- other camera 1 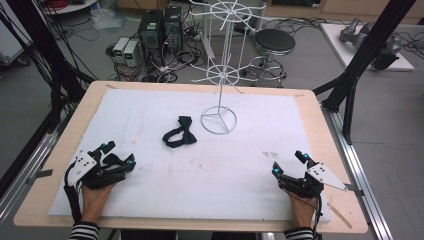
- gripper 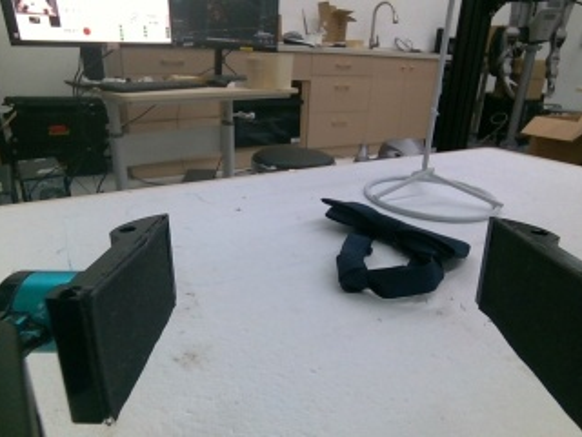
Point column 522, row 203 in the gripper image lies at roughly 420 millimeters from the camera.
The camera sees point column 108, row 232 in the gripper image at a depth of 313 millimeters.
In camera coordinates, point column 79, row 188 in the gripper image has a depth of 2274 millimeters.
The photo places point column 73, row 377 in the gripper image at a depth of 65 millimeters.
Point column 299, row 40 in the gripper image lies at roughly 2788 millimeters from the camera.
